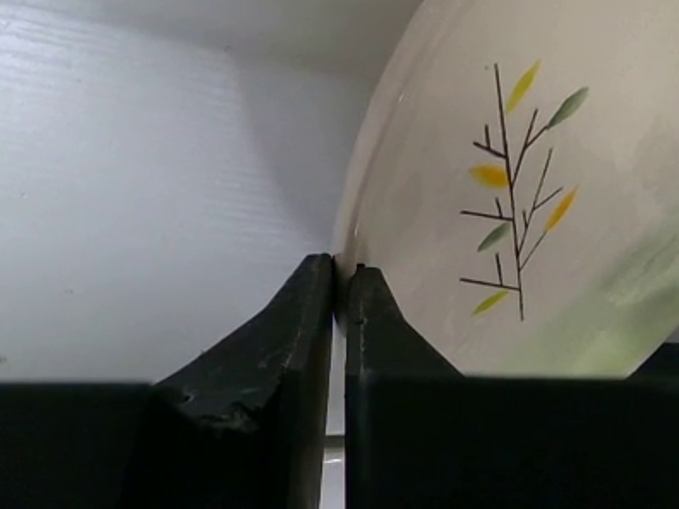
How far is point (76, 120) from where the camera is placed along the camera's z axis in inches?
6.95

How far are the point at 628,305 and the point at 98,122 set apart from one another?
0.660 feet

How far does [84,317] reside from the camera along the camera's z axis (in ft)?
0.726

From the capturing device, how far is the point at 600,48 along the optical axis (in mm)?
187

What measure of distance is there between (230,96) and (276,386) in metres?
0.122

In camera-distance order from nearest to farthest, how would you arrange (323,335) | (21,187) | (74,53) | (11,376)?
(323,335)
(74,53)
(21,187)
(11,376)

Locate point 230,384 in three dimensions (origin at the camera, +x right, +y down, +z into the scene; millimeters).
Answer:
(-13, 15, 81)

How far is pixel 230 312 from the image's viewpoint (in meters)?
0.238

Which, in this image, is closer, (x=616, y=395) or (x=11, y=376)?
(x=616, y=395)

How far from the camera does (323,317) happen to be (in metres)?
0.114

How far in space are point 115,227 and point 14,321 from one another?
0.154ft

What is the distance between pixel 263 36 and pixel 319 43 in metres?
0.016

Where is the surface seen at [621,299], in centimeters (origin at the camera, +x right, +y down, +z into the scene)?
(10.8, 1.7, 25.5)

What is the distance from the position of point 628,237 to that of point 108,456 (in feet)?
0.769

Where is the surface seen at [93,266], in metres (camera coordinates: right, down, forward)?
(-0.075, 0.003, 0.209)

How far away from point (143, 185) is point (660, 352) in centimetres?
23.1

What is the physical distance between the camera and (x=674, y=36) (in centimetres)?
19.7

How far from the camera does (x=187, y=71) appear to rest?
176 millimetres

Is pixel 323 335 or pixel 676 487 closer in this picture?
pixel 676 487

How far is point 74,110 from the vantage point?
0.175m

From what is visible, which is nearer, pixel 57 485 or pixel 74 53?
pixel 57 485

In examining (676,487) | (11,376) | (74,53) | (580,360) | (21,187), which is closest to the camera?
(676,487)

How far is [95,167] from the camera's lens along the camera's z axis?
18.7cm
